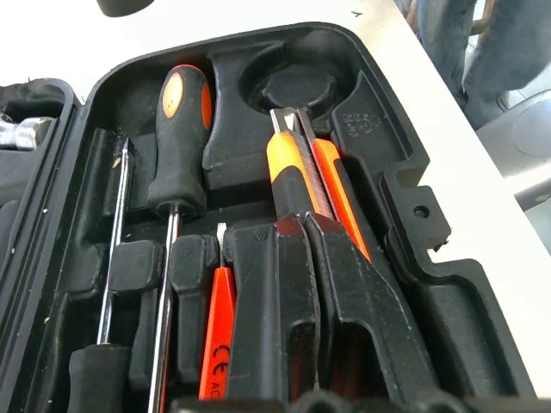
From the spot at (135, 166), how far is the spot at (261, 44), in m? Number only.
0.087

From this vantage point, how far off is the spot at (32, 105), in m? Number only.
0.183

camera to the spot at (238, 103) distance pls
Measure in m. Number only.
0.157

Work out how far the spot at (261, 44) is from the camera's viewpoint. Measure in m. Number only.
0.170

